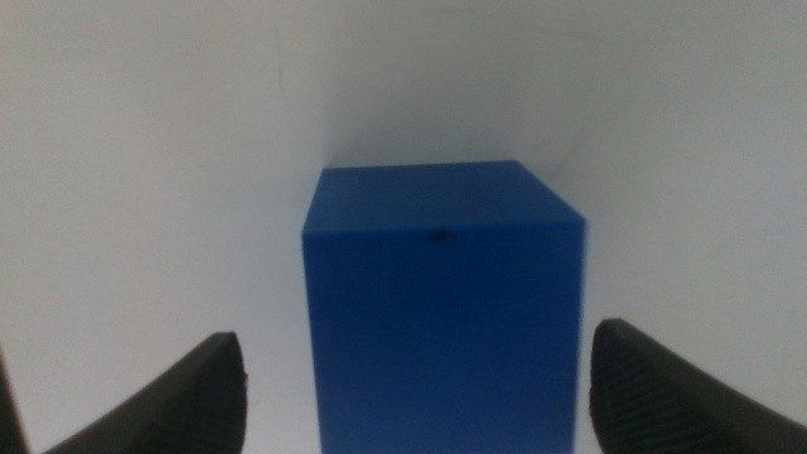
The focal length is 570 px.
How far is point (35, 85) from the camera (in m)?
0.146
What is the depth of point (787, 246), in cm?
16.6
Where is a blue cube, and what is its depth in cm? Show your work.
Pixel: (440, 303)
Opposite edges: (308, 307), (580, 307)
Size in the image = 580 - 308 = 272 px
True size: about 5.5 cm
Depth = focal length * true size / size in the image = 570 * 5.5 / 272 = 11.5 cm
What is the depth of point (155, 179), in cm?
15.4
